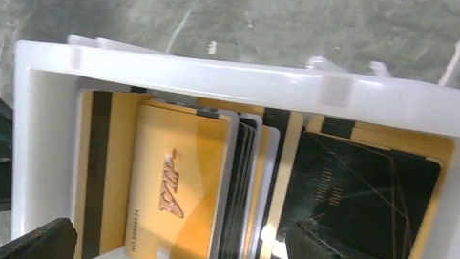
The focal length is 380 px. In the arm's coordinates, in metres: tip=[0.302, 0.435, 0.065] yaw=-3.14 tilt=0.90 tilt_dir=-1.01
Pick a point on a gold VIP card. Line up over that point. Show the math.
Gold VIP card: at (179, 146)
Going straight down, the gripper lands at: (229, 208)
Error right in the picture ≈ -0.024 m
Error up in the picture ≈ 0.028 m
Picture right, in the arm's axes = (cos(yaw), sin(yaw)) = (cos(-3.14), sin(-3.14)) = (-1.000, -0.002)
Picture up, in the arm's axes = (-sin(yaw), cos(yaw)) = (0.002, -1.000)
Move = error right × picture right + error up × picture up = -0.024 × (-1.000, -0.002) + 0.028 × (0.002, -1.000) = (0.024, -0.028) m
Goal = tip + move = (0.302, 0.435) + (0.024, -0.028) = (0.326, 0.407) m
Distance to move = √(0.024² + (-0.028)²) = 0.037 m
Already lined up (within 0.02 m)? 0.037 ≥ 0.02, so no
